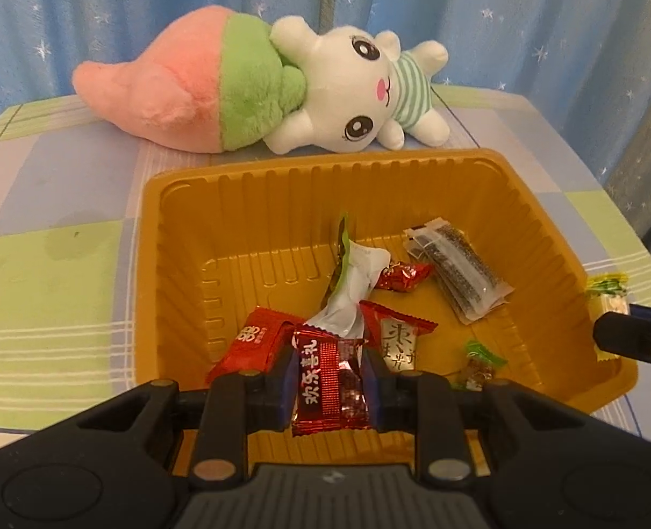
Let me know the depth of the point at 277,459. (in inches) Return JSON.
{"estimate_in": 8}
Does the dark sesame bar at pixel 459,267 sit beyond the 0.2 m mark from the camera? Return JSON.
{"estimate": true}
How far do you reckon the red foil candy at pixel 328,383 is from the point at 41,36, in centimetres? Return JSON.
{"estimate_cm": 59}
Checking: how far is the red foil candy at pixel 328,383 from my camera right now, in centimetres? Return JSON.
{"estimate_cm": 16}
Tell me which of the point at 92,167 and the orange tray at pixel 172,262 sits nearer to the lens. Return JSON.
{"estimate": "orange tray at pixel 172,262"}
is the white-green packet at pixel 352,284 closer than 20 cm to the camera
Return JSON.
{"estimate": false}
